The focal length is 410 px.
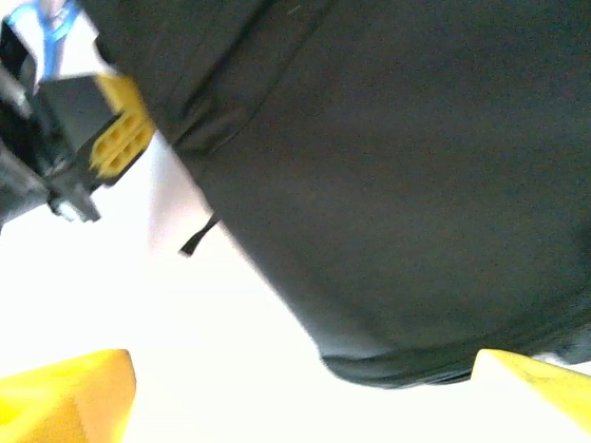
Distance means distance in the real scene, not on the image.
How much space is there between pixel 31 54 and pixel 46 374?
11.91 inches

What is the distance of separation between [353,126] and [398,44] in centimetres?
3.9

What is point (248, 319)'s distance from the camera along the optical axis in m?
0.290

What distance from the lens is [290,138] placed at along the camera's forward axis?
0.211 meters

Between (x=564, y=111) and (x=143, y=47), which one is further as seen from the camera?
(x=143, y=47)

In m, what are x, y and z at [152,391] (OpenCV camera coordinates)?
(-0.121, 0.144, 0.348)

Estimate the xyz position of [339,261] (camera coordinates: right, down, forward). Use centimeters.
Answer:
(2.0, 1.8, 18.8)

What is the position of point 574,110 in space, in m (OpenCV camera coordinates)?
(0.099, -0.039, 0.144)

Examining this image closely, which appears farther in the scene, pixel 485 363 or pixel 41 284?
pixel 41 284

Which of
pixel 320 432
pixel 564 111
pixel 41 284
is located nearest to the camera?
pixel 564 111

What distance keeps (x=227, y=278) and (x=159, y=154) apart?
0.125 m

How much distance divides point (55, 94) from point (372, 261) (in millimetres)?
213

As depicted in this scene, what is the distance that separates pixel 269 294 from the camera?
28.0 cm

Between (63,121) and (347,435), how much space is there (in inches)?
9.94

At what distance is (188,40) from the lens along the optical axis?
0.758 ft

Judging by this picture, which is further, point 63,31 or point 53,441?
point 63,31

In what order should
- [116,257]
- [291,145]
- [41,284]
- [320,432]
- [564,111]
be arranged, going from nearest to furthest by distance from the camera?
[564,111], [291,145], [320,432], [116,257], [41,284]

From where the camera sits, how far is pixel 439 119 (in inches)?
6.70

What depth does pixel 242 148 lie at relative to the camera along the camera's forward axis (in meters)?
0.229

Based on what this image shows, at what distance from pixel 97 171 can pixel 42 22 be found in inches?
11.79

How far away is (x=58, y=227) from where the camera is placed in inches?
17.11

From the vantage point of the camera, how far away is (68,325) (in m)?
0.424

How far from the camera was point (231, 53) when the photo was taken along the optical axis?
8.87 inches
